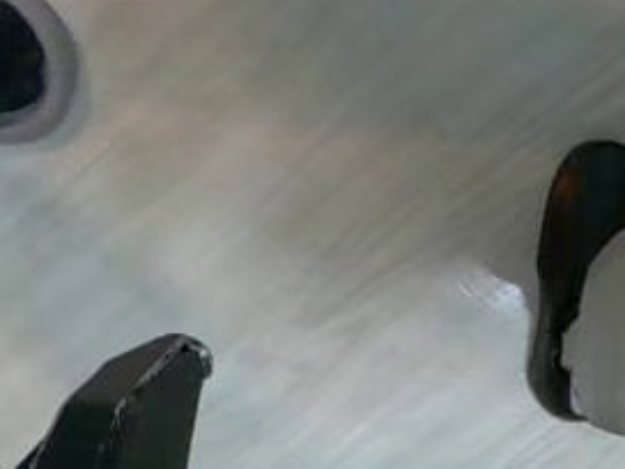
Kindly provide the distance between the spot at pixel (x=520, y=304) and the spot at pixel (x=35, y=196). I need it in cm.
Just about 32.1 centimeters.

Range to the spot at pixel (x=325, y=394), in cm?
Roughly 62.3 centimeters.

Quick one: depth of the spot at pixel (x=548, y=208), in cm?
Looks like 56.8 centimeters.

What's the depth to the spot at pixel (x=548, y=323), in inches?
22.4 inches or so.

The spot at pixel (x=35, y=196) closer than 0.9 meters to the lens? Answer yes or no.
yes

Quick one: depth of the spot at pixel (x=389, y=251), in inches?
It's about 23.9 inches away.

